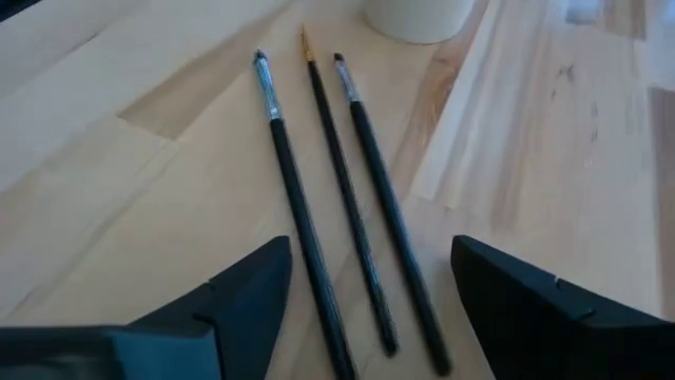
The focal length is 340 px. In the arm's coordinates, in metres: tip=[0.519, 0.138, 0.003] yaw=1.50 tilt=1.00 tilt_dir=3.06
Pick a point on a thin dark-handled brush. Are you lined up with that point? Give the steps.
Thin dark-handled brush: at (378, 302)
Spot straight below the gripper: (375, 256)
Error right in the image ≈ -0.001 m
Error up in the image ≈ -0.015 m
Image right, in the arm's axes = (cos(yaw), sin(yaw)) = (cos(1.50), sin(1.50)) = (0.071, 0.997)
Image up, in the arm's axes = (-sin(yaw), cos(yaw)) = (-0.997, 0.071)
Move = error right * image right + error up * image up = -0.001 * (0.071, 0.997) + (-0.015) * (-0.997, 0.071) = (0.015, -0.002) m
New position = tip + move = (0.519, 0.138) + (0.015, -0.002) = (0.534, 0.136) m
Length of the move = sqrt(0.015^2 + (-0.002)^2) = 0.015 m
Lined up (within 0.02 m)? 0.015 < 0.02, so yes
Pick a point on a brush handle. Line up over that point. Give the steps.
Brush handle: at (320, 279)
Spot straight below the gripper: (375, 256)
Error right in the image ≈ -0.018 m
Error up in the image ≈ -0.008 m
Image right, in the arm's axes = (cos(yaw), sin(yaw)) = (cos(1.50), sin(1.50)) = (0.071, 0.997)
Image up, in the arm's axes = (-sin(yaw), cos(yaw)) = (-0.997, 0.071)
Move = error right * image right + error up * image up = -0.018 * (0.071, 0.997) + (-0.008) * (-0.997, 0.071) = (0.007, -0.019) m
New position = tip + move = (0.519, 0.138) + (0.007, -0.019) = (0.526, 0.119) m
Length of the move = sqrt(0.007^2 + (-0.019)^2) = 0.02025 m
Lined up to begin with (within 0.02 m)? 0.02025 >= 0.02, so no
